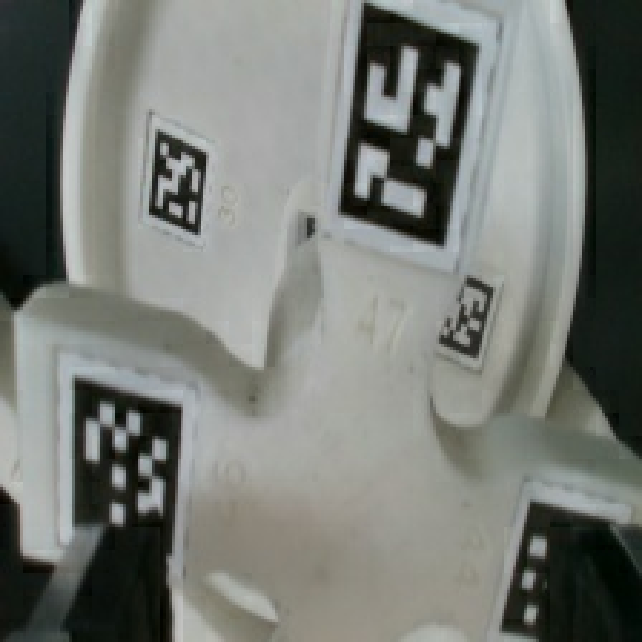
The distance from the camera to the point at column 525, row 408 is 20.5 cm.
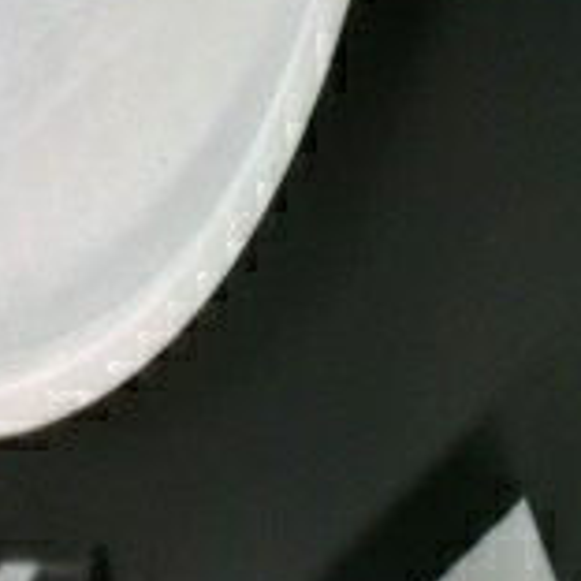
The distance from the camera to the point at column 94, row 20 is 13.5 cm.
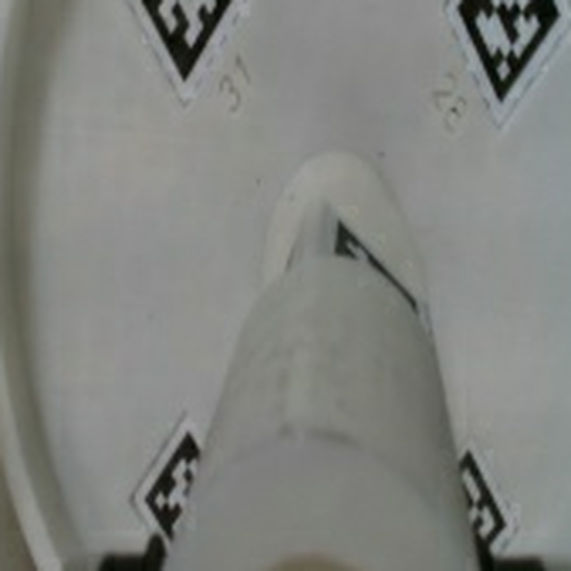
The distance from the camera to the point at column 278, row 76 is 15.4 cm.
